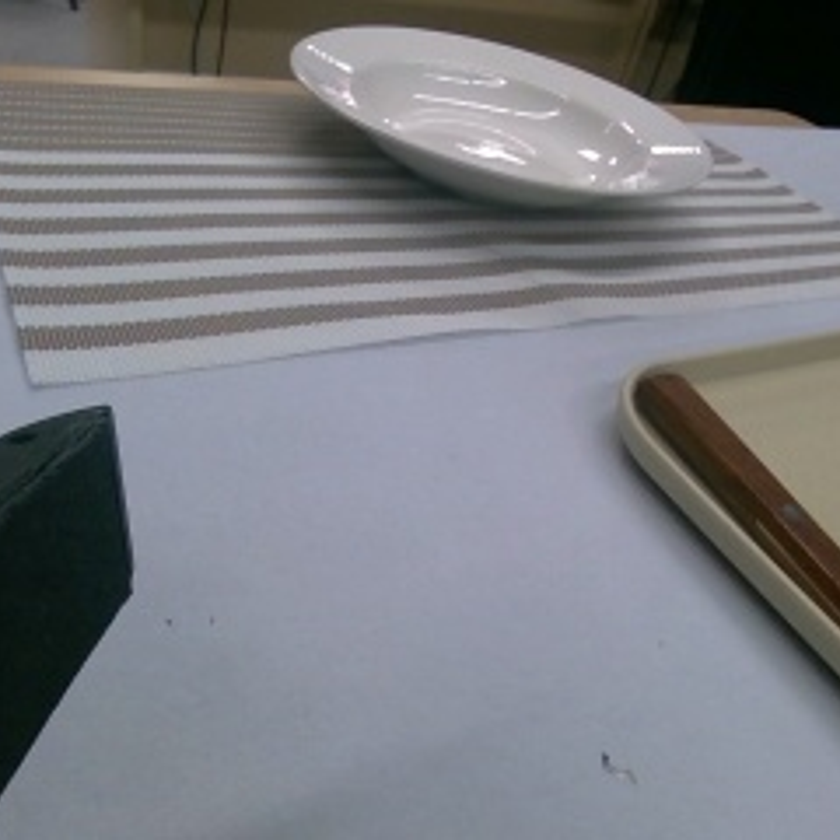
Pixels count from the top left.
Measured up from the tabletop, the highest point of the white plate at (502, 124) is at four centimetres.
